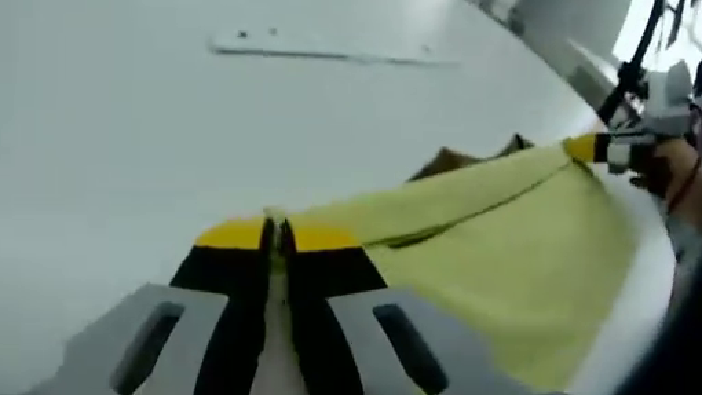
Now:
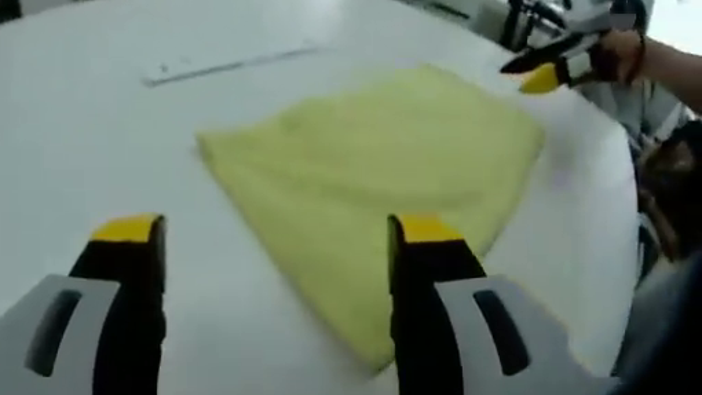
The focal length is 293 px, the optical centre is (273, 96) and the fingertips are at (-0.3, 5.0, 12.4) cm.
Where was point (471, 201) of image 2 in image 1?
[561, 341]
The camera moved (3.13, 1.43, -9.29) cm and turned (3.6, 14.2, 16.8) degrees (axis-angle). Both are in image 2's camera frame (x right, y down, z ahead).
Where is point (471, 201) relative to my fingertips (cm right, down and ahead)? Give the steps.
In image 1: (561, 341)
Lens distortion: too large to triangulate
Depth ~ 19.5 cm
Right of the camera ~ 16.8 cm
Down from the camera ~ 8.9 cm
From the fingertips = (right, down, depth) - fingertips = (16.8, 8.9, 19.5) - (-0.3, 5.0, 12.4) = (17.1, 3.9, 7.1) cm
If I closed now, would that point be between the fingertips? no
